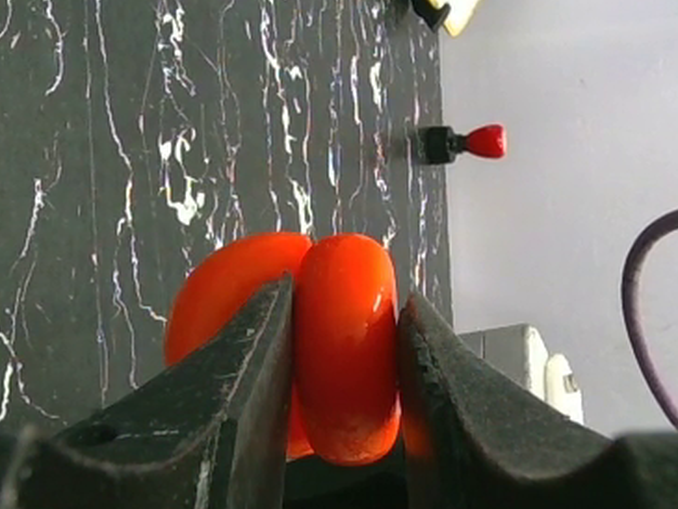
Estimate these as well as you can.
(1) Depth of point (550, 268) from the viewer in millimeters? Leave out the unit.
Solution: 824
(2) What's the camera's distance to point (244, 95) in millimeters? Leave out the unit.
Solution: 386
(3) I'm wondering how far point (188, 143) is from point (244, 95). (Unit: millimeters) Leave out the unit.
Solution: 63
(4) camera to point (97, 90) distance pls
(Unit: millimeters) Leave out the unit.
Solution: 277
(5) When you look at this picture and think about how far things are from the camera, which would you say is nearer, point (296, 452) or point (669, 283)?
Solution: point (296, 452)
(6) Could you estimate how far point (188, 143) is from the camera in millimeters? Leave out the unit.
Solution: 336
